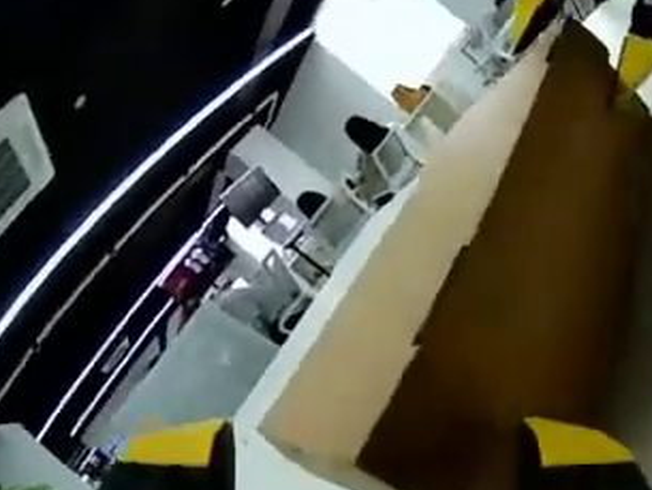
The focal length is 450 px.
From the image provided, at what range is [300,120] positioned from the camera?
19.529ft

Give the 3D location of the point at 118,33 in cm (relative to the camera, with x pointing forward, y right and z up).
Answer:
(272.3, -151.5, 148.1)

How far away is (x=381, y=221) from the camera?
1150 millimetres

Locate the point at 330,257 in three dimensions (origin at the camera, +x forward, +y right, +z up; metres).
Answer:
(3.517, 0.034, -0.100)

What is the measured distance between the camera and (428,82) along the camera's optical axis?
17.084 feet

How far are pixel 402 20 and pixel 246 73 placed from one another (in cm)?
199.3

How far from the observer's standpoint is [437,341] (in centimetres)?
13.9

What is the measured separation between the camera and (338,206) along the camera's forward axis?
342.3cm

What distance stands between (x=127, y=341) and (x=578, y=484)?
596.9 cm

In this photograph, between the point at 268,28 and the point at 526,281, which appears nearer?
the point at 526,281

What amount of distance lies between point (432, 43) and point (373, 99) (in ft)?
3.331

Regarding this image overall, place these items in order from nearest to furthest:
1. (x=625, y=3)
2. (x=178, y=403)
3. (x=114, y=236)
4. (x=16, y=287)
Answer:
(x=625, y=3)
(x=178, y=403)
(x=16, y=287)
(x=114, y=236)

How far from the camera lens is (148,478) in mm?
83

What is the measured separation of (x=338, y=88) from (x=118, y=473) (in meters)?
5.737

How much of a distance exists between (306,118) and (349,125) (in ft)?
7.165

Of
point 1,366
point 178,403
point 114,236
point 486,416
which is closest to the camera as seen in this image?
point 486,416

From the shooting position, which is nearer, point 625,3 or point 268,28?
point 625,3

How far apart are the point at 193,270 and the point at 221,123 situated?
234.7 centimetres

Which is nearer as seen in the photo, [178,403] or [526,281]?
[526,281]

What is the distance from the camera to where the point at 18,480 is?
11.342 feet

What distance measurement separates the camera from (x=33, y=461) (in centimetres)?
384.4

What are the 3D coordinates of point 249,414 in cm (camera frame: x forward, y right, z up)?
(88.5, -16.4, -35.0)

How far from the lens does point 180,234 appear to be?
5578mm
